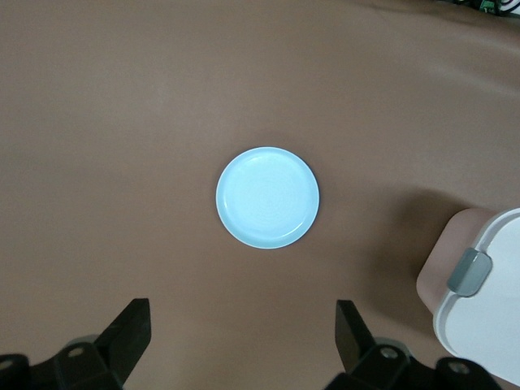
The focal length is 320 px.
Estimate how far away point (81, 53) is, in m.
0.573
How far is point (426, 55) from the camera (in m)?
0.537
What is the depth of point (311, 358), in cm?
62.7
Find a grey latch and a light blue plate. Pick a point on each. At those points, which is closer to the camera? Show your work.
Grey latch: pixel (474, 267), depth ≈ 42.2 cm
Light blue plate: pixel (268, 194), depth ≈ 57.8 cm
Compare the depths: 42.2 < 57.8
Closer to the camera: grey latch
